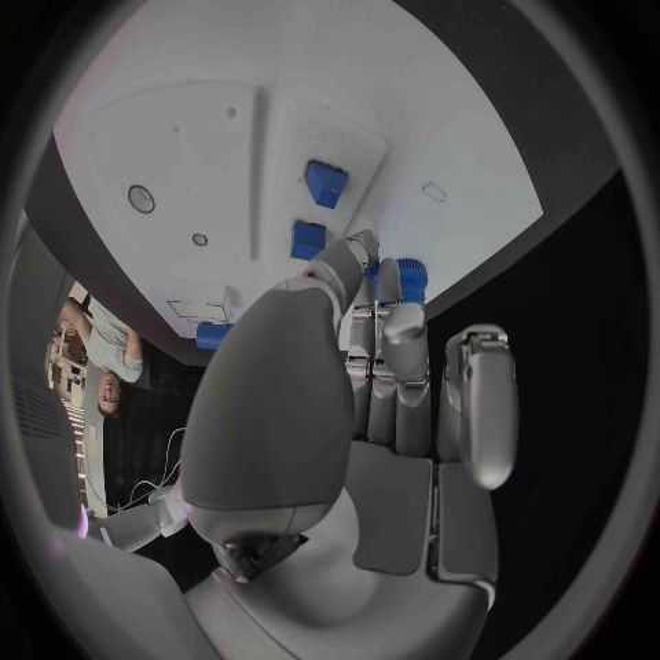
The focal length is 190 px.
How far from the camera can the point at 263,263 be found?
0.153 m

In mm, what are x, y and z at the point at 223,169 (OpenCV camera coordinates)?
(-57, -69, 74)

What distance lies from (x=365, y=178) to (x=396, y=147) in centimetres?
2.3

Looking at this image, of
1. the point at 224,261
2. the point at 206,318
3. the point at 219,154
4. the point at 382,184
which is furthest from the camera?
the point at 206,318

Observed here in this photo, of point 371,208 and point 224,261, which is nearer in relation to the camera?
point 371,208

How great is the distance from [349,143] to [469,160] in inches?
3.01

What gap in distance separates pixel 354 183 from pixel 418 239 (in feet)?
0.240

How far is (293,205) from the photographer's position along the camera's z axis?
0.102m

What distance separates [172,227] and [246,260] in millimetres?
64

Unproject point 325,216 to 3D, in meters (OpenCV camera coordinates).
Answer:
(-0.004, -0.059, 0.111)

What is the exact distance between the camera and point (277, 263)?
0.148 metres

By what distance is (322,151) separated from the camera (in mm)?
76

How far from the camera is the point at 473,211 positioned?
0.107m

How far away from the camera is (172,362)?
1.045m

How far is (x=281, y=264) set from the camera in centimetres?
14.9

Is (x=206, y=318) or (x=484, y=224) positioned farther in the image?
(x=206, y=318)

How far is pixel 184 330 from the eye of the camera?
0.272 metres

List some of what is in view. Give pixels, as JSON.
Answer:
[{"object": "board", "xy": [179, 139]}]
